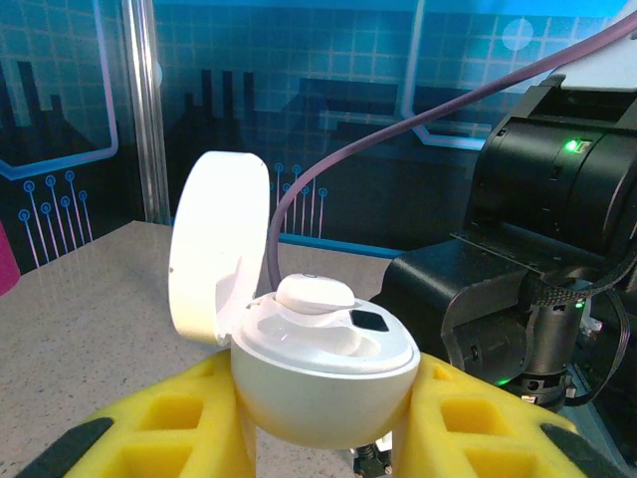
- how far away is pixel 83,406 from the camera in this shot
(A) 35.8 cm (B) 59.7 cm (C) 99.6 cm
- A
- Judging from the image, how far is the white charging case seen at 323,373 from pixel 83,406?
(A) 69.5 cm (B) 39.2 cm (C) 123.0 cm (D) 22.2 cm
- B
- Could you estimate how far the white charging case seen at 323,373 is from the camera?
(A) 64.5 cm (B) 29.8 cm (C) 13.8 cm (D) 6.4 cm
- D
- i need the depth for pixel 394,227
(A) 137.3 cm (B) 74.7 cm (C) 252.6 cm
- B
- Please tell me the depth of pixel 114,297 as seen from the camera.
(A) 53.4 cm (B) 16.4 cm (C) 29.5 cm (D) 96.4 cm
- A
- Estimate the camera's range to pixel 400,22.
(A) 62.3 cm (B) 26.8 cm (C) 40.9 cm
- A
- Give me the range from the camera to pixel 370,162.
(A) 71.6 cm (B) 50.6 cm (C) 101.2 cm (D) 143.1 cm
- A
